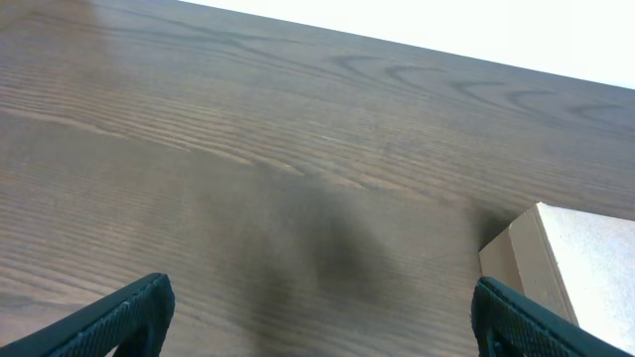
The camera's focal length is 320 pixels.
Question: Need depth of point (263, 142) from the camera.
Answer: Approx. 40.7 centimeters

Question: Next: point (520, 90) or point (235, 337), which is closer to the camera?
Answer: Point (235, 337)

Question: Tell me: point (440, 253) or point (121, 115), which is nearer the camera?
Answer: Point (440, 253)

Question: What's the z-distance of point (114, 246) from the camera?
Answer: Approx. 30.7 centimeters

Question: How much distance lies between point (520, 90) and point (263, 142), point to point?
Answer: Approx. 43.6 centimeters

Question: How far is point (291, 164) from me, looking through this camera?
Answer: Approx. 39.0 centimeters

